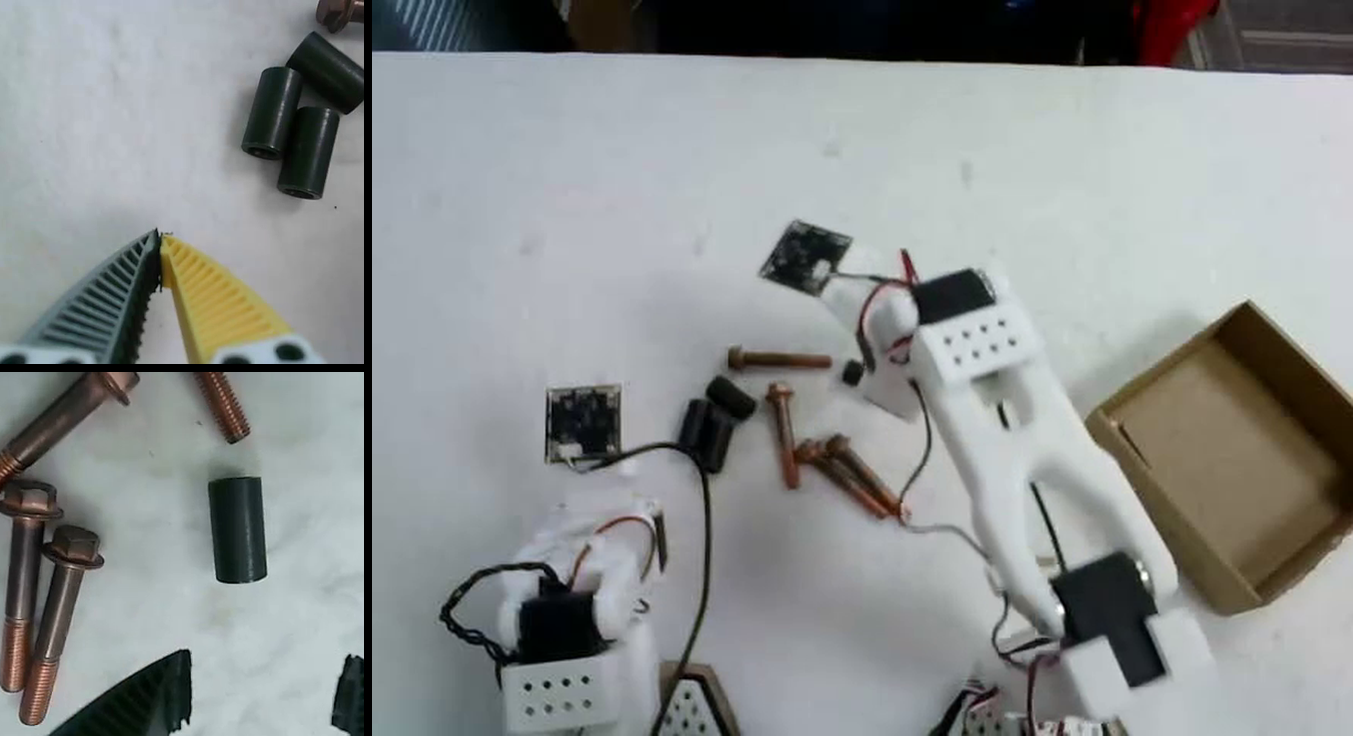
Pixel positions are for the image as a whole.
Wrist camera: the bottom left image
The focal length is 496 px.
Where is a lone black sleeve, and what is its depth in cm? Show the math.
Position in the image: (239, 530)
Opposite edges: (233, 477), (242, 583)
Size in pixels = √((242 − 233)² + (583 − 477)²) = 106 px
Real size ≈ 3.4 cm
Depth = focal length × real size ÷ size in pixels = 496 × 3.4 ÷ 106 = 15.9 cm
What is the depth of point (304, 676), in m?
0.195
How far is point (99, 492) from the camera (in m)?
0.169
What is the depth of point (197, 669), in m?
0.190
